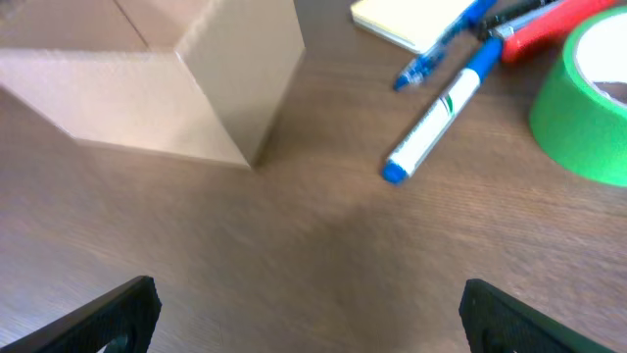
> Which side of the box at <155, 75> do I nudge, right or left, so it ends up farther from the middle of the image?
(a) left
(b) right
(b)
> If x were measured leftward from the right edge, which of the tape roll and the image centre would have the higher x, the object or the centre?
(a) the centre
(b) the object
(a)
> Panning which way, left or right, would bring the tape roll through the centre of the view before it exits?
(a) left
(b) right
(b)
